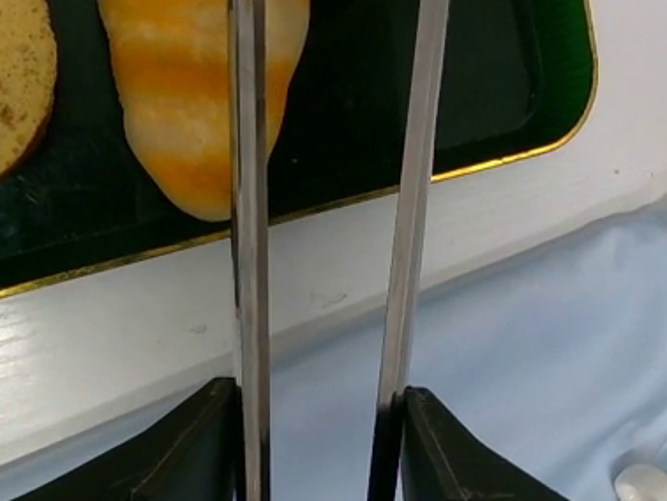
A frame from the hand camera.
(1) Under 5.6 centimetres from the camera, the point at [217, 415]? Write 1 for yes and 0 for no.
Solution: 0
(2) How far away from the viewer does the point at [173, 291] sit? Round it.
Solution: 23 centimetres
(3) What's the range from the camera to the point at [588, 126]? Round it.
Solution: 30 centimetres
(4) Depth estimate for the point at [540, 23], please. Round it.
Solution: 28 centimetres
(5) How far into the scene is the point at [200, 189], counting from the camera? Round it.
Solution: 21 centimetres
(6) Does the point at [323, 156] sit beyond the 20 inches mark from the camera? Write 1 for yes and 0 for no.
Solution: 0
